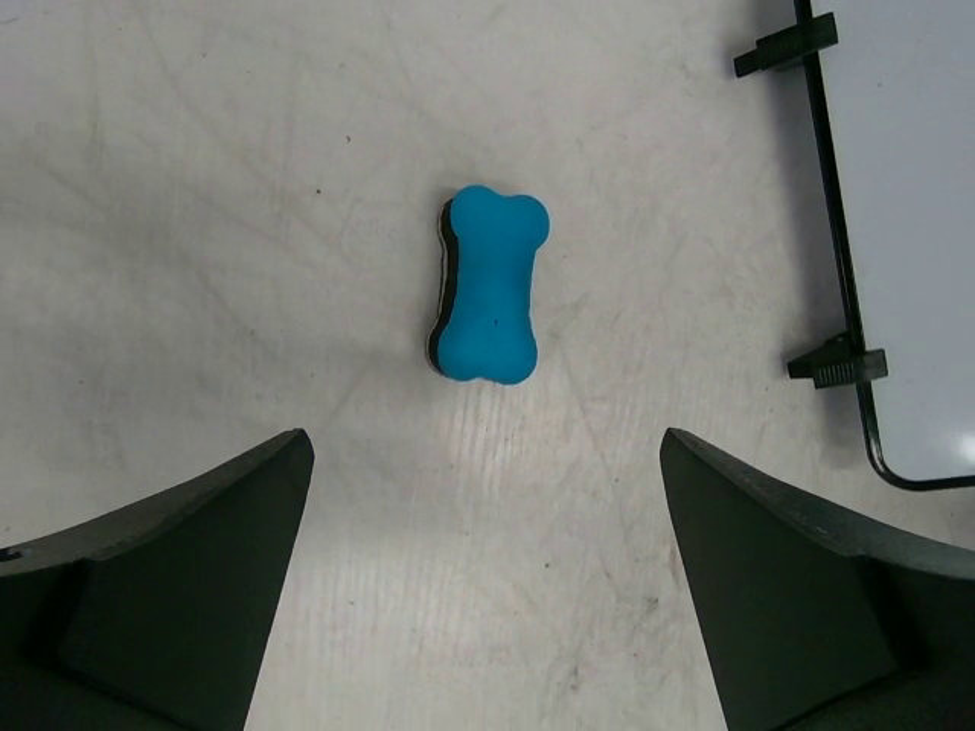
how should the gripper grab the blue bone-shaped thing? Close the jaws across its narrow middle, gently since it looks soft.
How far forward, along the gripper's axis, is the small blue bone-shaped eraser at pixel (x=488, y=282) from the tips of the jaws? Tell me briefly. 8.2 centimeters ahead.
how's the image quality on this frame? a bit soft and grainy, but usable
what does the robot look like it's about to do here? probably pick up the blue object
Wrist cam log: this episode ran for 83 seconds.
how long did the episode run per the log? It ran for 83 seconds.
